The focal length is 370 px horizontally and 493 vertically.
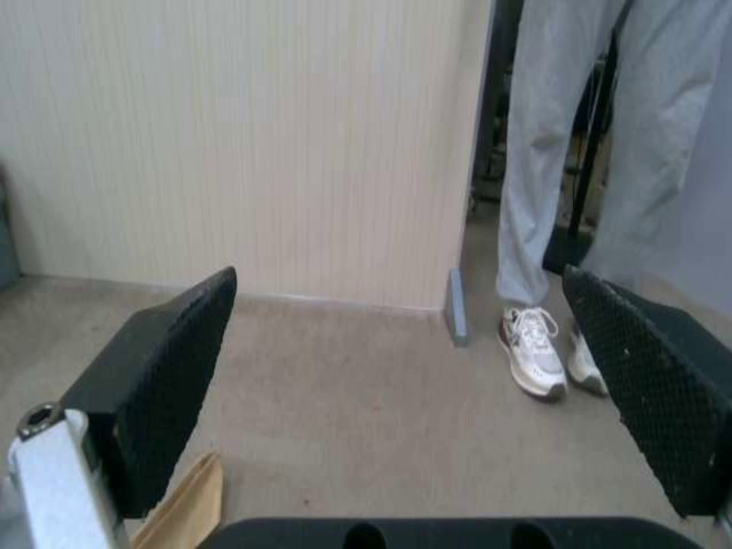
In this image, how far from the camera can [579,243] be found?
5.009ft

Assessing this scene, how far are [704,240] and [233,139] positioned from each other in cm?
151.8

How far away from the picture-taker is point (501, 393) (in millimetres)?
839

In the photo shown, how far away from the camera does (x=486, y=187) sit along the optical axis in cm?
218.6

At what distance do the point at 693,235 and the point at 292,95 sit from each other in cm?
138.3

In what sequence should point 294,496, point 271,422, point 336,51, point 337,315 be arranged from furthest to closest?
point 337,315
point 336,51
point 271,422
point 294,496

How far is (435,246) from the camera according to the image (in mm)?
1026

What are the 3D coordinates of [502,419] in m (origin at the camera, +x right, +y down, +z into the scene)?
(0.286, 0.228, 0.775)

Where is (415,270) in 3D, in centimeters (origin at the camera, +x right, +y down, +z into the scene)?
(14.2, -0.9, 105.0)

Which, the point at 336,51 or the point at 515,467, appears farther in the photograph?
the point at 336,51

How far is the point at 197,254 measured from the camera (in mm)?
1037

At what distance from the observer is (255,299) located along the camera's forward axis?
1.055 m

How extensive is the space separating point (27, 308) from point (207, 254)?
443 millimetres

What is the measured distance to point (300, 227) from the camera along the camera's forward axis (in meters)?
1.008

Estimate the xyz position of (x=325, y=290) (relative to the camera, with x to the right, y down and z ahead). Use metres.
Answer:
(-0.117, 0.035, 1.074)

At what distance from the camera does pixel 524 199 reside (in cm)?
87.7

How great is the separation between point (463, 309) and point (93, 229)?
3.382 ft

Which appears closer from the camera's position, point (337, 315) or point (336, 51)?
point (336, 51)

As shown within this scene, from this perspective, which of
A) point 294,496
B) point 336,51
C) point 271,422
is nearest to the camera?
point 294,496

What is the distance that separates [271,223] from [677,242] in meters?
1.416

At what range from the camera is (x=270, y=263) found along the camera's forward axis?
1045 millimetres

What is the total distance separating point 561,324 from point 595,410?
289 millimetres

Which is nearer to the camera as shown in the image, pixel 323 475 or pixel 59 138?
pixel 323 475
